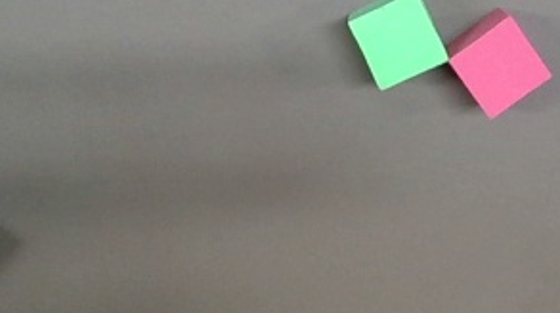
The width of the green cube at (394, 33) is 5.9 cm.
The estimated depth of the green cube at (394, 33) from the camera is 56.8 cm.
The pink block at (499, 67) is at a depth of 58.0 cm.
